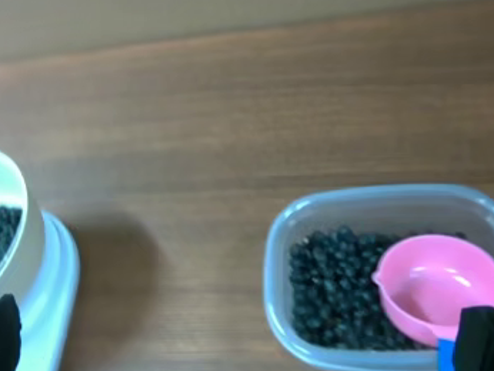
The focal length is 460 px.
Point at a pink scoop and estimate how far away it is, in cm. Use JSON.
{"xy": [439, 277], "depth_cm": 31.5}
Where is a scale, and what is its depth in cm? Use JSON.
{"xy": [44, 307], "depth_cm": 36.2}
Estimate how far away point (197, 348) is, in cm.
35.3
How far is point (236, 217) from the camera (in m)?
0.41
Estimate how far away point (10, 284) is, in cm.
31.9
